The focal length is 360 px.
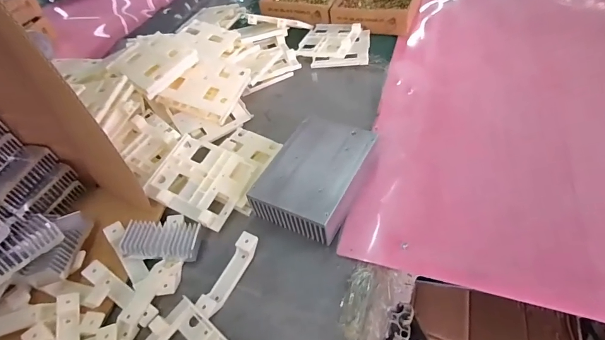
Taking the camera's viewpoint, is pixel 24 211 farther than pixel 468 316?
No

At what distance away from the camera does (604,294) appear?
397mm

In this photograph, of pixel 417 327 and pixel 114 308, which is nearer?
pixel 114 308

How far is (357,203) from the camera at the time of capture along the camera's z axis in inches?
19.47

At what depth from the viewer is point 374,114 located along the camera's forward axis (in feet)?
1.997

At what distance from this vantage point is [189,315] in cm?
40.5

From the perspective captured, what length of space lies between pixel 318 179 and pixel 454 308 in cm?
39.4

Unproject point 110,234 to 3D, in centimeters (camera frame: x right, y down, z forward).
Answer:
(-24.8, 8.3, 46.4)

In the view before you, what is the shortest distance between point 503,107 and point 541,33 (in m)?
0.246

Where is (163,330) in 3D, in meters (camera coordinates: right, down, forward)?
(-0.153, 0.177, 0.398)

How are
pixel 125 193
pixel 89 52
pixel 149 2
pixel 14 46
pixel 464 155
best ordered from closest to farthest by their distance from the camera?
pixel 14 46, pixel 125 193, pixel 464 155, pixel 89 52, pixel 149 2

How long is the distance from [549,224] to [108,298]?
0.556m

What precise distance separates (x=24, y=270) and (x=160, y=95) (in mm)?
321

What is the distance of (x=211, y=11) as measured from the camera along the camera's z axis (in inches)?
34.90

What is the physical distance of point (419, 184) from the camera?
50.3 cm

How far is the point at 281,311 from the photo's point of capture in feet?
1.373

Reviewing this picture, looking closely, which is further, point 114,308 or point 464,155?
point 464,155

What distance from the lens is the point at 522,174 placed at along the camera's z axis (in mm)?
519

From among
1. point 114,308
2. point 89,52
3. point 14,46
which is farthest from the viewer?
point 89,52

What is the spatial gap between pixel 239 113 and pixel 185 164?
144mm

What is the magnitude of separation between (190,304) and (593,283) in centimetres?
45.8

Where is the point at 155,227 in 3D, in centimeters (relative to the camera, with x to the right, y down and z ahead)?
(-19.3, 7.6, 47.3)

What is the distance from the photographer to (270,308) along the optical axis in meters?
0.423
